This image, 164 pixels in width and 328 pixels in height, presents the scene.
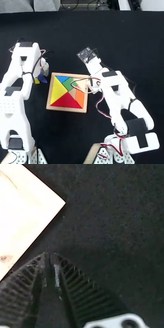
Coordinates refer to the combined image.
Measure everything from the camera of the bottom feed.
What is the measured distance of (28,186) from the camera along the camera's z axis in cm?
12.1

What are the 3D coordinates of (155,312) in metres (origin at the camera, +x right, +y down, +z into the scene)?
(0.053, 0.048, 0.161)

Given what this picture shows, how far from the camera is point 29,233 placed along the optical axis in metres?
0.127

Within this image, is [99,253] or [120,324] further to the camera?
[99,253]

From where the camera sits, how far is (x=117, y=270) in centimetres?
14.8

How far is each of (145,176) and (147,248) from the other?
0.049 m

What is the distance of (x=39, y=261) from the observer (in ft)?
0.412

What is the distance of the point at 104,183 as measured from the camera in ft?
0.433

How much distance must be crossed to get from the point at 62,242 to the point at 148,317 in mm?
85

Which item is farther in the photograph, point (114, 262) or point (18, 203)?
point (114, 262)

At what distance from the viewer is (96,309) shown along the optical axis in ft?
0.305

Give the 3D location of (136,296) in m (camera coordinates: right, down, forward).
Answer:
(0.039, 0.036, 0.155)

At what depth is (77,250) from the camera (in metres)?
0.139

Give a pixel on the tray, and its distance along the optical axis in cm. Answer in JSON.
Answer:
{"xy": [36, 194], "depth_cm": 12.3}

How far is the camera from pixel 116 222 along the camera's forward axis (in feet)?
0.458

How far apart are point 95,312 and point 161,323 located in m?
0.095

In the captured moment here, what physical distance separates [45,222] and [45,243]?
0.050 feet

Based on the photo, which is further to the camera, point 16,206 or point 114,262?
point 114,262
